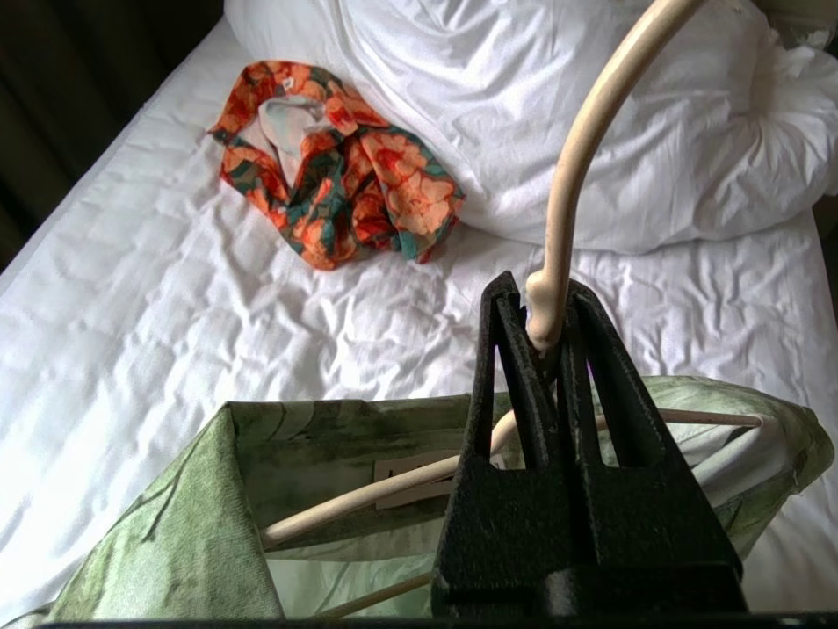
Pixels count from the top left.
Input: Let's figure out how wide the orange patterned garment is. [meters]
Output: 0.229 m
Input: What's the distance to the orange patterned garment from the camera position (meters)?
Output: 0.769 m
